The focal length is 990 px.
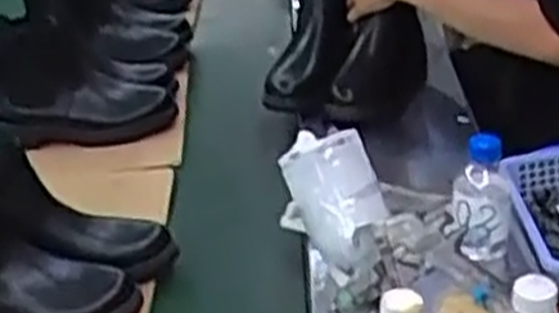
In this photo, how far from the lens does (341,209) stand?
3.090 feet

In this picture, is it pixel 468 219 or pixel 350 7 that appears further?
pixel 350 7

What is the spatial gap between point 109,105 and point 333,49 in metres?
0.323

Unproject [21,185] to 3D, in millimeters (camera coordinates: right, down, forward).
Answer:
(-264, 30, 1016)

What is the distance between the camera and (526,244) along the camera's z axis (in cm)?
100.7

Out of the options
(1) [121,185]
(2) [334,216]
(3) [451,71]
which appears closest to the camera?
(2) [334,216]

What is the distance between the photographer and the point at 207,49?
5.395 ft

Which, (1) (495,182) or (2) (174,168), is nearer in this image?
(1) (495,182)

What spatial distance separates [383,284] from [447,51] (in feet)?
2.077

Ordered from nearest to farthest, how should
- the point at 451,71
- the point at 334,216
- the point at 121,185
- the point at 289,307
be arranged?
the point at 334,216
the point at 289,307
the point at 121,185
the point at 451,71

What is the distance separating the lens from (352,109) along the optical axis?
1.290 meters

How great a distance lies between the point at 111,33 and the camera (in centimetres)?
149.5

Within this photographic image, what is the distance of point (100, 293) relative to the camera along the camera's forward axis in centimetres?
98.5

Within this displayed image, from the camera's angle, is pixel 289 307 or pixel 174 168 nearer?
pixel 289 307

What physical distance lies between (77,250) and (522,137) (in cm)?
72.6

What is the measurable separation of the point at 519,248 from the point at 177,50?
2.499ft

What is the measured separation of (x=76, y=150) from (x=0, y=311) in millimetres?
421

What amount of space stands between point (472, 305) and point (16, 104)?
738 millimetres

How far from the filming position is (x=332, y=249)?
0.942 meters

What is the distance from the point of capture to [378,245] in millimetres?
905

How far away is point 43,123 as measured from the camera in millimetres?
1347

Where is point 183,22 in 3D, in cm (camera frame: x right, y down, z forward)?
(-16.6, -23.1, 172.2)

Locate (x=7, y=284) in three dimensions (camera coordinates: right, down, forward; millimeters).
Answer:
(-271, 127, 985)
